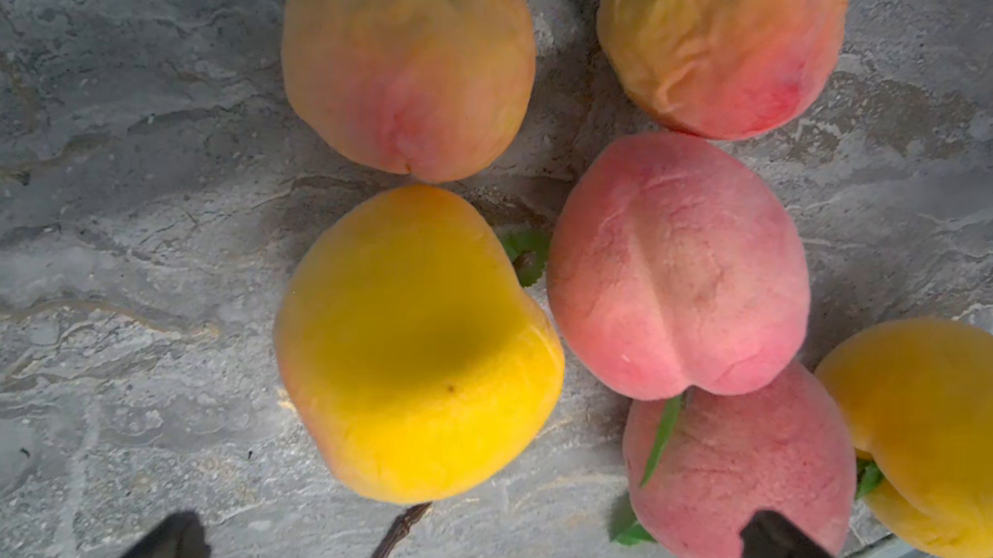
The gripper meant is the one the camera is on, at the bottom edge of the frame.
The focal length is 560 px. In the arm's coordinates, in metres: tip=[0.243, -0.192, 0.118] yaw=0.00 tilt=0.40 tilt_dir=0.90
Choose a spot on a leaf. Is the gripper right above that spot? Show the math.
Leaf: pixel (671, 407)
Going straight down, the gripper lands at: (437, 431)
Offset right in the image ≈ 0.080 m
Offset up in the image ≈ -0.016 m (measured in the arm's xy plane; from this camera angle, the point appears above the landing spot)
Image right, in the arm's axes = (cos(yaw), sin(yaw)) = (cos(0.00), sin(0.00)) = (1.000, 0.000)
Image up, in the arm's axes = (-sin(yaw), cos(yaw)) = (0.000, 1.000)
Move = offset right × image right + offset up × image up = 0.080 × (1.000, 0.000) + (-0.016) × (0.000, 1.000) = (0.080, -0.016) m
Goal = tip + move = (0.243, -0.192) + (0.080, -0.016) = (0.323, -0.208) m
Length of the move = √(0.080² + (-0.016)²) = 0.082 m
Lined up (within 0.02 m)? 0.082 ≥ 0.02, so no
